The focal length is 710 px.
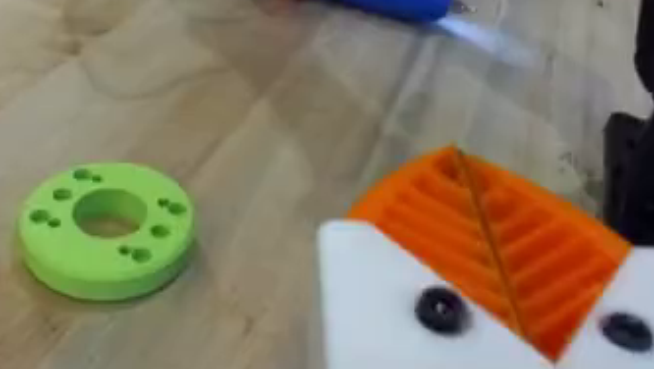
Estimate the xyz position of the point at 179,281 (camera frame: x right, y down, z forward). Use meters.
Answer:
(-0.076, 0.050, 0.367)

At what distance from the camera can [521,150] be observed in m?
0.528

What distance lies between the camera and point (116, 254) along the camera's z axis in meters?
0.348

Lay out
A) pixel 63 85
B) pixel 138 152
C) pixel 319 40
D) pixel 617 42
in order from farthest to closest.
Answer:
pixel 617 42
pixel 319 40
pixel 63 85
pixel 138 152

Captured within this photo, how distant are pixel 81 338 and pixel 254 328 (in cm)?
8.2

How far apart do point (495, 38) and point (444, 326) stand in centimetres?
59.5

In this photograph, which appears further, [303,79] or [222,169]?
[303,79]

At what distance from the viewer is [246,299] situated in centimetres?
36.8

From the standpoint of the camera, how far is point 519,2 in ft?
2.456

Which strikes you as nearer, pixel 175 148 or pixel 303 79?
pixel 175 148

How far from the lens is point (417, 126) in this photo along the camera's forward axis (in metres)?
0.525

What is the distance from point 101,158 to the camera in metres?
0.429

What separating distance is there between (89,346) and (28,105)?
0.658 ft

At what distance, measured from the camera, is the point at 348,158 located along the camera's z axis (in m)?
0.478

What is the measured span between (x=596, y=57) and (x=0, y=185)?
0.529m

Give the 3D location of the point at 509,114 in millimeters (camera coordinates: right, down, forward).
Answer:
(141, -55, 563)

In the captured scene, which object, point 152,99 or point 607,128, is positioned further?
point 607,128

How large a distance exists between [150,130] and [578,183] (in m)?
0.294

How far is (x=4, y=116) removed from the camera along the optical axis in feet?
1.450

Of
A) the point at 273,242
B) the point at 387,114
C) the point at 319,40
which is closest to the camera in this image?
the point at 273,242

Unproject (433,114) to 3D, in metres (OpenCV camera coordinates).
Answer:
(0.079, -0.053, 0.541)

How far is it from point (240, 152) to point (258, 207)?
0.177 ft

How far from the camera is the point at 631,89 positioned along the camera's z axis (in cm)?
63.5
